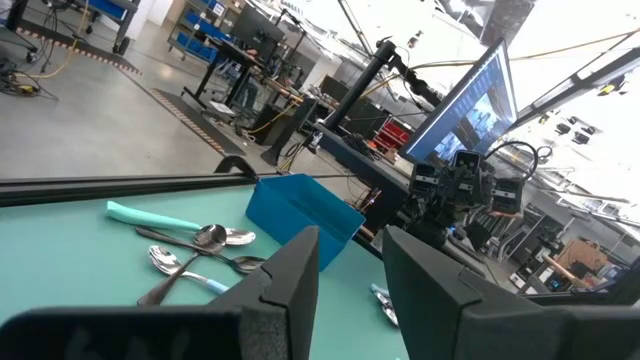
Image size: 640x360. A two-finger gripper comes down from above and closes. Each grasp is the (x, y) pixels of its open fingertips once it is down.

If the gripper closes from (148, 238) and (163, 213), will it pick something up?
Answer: Yes

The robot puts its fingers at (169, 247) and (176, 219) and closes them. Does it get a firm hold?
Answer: Yes

